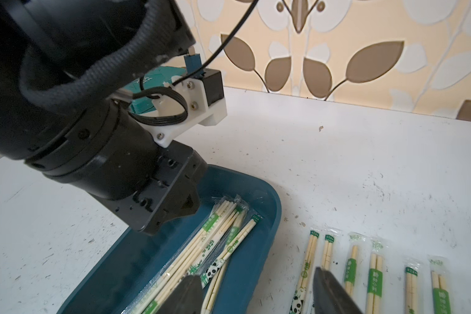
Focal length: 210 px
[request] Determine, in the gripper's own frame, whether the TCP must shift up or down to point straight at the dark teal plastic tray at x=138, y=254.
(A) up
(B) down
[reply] B
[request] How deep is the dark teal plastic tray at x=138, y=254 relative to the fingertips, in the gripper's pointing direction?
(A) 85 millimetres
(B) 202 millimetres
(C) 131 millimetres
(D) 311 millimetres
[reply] C
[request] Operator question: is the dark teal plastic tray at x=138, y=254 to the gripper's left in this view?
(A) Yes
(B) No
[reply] A
